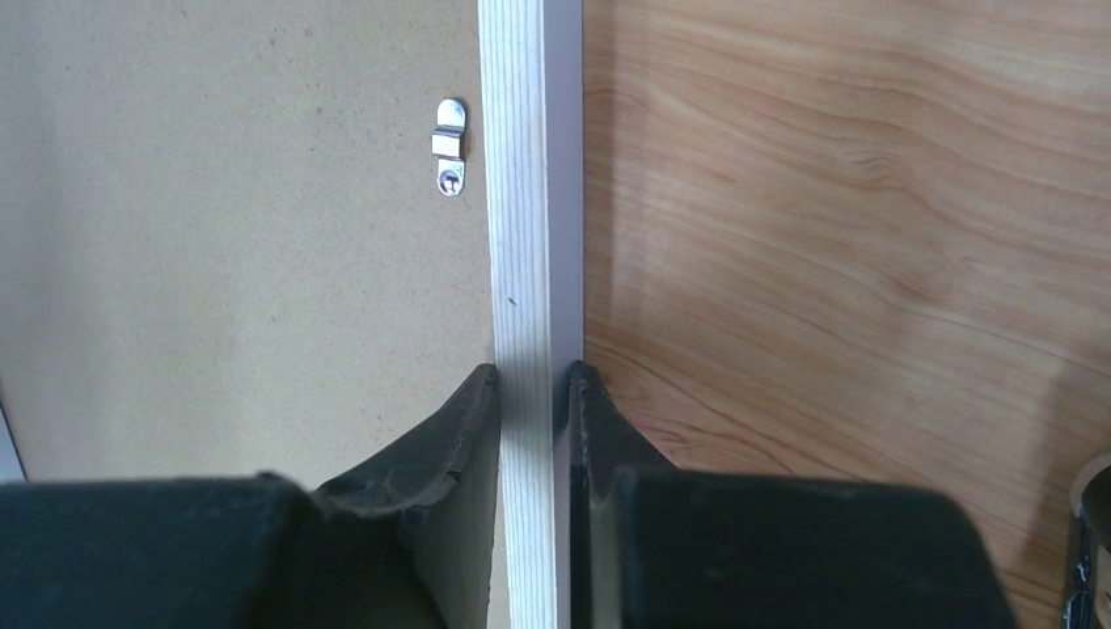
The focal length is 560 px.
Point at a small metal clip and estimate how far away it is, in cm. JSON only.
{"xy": [450, 112], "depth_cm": 13.7}
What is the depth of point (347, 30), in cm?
14.3
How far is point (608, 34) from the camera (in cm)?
12.4
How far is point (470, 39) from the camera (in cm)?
13.0
